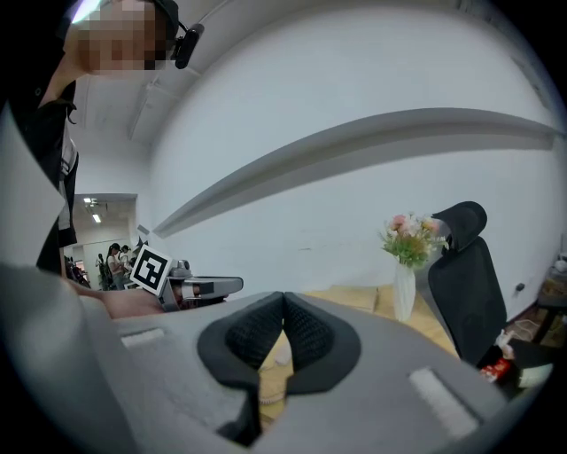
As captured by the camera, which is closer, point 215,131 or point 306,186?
point 306,186

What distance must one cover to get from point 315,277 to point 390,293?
15.42 inches

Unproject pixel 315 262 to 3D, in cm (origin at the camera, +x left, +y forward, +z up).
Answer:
(-17.5, 71.6, -20.4)

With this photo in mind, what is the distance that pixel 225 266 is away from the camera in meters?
1.06

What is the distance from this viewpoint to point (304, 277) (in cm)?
75.3

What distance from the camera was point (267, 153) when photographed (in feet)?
1.99

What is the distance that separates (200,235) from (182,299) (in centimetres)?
121.7

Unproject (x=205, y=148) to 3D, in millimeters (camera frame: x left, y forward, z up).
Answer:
(586, 834, 581)

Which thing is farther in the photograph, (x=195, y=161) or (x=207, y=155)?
(x=195, y=161)

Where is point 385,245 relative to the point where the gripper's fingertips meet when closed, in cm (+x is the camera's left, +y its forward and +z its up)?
(-33.8, 26.5, -0.9)

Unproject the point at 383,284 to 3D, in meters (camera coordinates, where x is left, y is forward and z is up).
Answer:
(-0.508, 0.562, -0.298)

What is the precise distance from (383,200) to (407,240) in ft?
1.08

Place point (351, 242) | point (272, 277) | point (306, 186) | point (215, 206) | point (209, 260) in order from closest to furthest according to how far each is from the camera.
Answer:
point (351, 242) → point (306, 186) → point (272, 277) → point (215, 206) → point (209, 260)

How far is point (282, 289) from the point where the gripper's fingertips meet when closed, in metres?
0.81

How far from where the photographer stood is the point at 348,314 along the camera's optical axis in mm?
69

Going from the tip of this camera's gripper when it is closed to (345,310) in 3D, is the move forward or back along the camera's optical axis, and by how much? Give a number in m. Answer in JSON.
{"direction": "back", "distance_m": 0.032}

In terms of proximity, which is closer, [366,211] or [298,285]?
[366,211]

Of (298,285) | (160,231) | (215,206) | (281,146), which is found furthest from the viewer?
(160,231)

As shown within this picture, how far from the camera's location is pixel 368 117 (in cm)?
39.6

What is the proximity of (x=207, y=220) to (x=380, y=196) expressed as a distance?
1.28m

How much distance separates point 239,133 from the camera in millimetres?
680

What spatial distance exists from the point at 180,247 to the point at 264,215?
1.40 metres

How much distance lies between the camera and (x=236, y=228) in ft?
3.12

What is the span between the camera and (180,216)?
1.35m

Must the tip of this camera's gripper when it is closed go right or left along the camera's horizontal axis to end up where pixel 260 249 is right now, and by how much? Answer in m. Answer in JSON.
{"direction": "left", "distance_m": 0.155}

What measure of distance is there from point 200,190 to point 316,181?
815mm

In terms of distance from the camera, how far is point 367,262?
596mm
